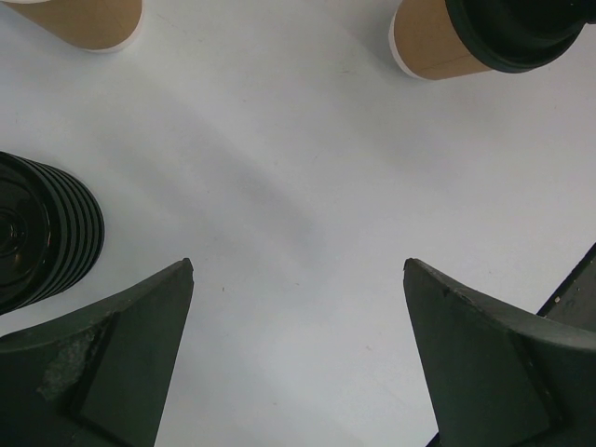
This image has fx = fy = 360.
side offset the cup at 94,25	4.8 in to the left
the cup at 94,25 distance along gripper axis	5.8 in
